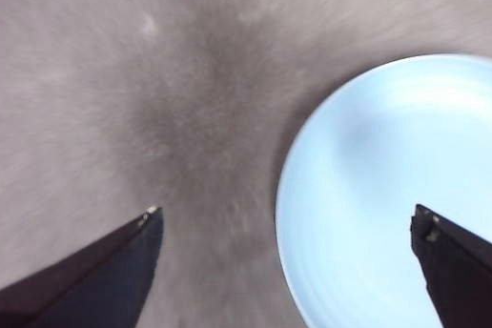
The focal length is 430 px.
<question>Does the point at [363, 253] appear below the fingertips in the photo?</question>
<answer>Yes.</answer>
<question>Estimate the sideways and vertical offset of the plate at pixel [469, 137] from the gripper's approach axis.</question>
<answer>11.6 cm right, 2.8 cm down.</answer>
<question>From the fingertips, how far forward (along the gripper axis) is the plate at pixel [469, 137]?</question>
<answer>14.4 cm.</answer>
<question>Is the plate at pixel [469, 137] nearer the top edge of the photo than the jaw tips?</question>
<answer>Yes.</answer>
